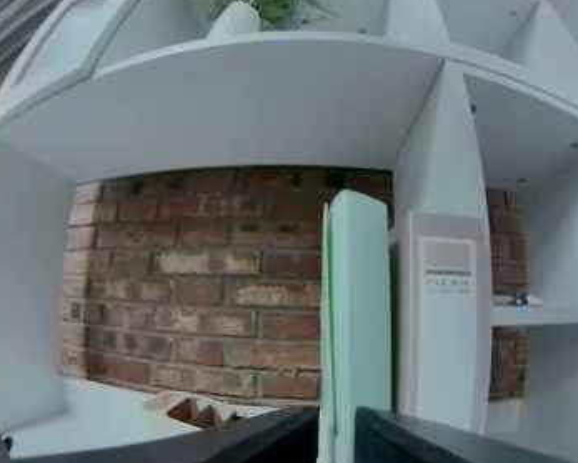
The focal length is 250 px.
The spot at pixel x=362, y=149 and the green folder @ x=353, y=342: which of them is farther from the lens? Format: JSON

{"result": "spot at pixel x=362, y=149"}

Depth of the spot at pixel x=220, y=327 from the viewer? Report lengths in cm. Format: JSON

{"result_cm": 46.4}

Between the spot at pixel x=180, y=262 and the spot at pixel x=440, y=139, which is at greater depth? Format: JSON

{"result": "spot at pixel x=180, y=262"}

